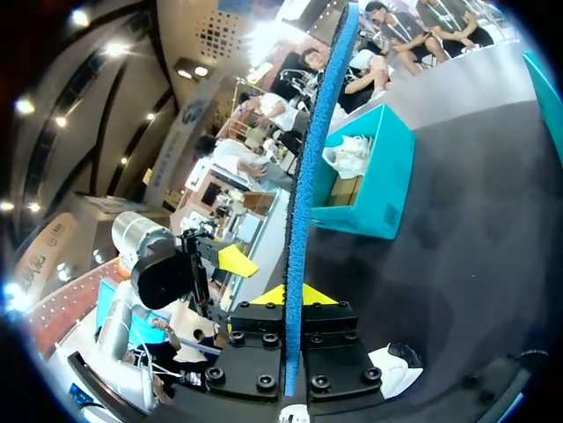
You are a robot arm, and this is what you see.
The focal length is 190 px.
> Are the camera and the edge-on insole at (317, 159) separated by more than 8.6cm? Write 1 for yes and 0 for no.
0
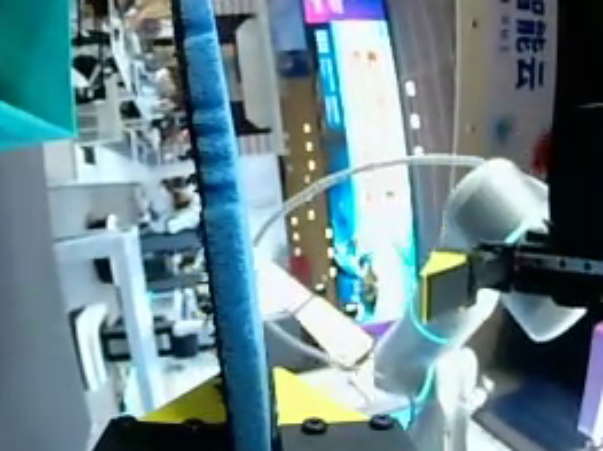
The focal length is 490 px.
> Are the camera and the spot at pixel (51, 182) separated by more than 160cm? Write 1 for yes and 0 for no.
1
